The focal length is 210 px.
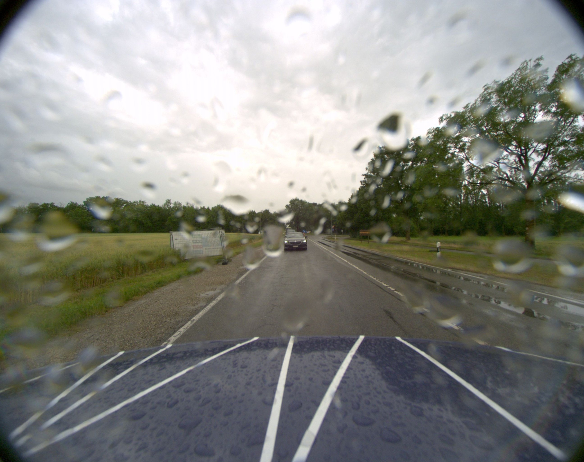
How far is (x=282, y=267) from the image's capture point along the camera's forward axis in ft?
31.1

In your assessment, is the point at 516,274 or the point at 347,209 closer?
the point at 516,274

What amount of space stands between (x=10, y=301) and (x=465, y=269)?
15434 millimetres

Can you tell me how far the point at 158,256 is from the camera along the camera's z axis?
33.7 feet

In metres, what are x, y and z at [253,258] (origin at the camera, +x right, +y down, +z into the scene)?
(-2.66, 1.68, 13.72)

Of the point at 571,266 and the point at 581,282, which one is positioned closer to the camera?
the point at 581,282

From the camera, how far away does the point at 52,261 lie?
7.34 metres

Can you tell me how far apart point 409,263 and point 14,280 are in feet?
47.0

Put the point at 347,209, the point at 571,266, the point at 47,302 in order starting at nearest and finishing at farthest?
the point at 47,302
the point at 571,266
the point at 347,209

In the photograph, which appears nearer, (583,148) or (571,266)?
(571,266)

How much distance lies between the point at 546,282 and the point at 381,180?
2218cm

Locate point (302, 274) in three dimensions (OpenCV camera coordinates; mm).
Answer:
(372, 1574, 7793)

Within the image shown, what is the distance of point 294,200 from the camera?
6563cm

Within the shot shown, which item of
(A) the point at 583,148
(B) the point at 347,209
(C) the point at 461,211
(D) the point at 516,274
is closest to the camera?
(D) the point at 516,274

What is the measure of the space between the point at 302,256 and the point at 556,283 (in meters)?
10.6

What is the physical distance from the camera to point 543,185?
1431 cm

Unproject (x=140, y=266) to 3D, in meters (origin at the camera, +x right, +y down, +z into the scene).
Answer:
(-6.90, 1.50, 9.27)

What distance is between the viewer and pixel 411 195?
84.7ft

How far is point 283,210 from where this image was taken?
237 feet

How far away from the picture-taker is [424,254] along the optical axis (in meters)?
15.2

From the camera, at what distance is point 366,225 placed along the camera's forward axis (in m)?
37.5

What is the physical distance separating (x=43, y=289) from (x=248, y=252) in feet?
41.2

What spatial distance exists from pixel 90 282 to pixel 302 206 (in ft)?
216
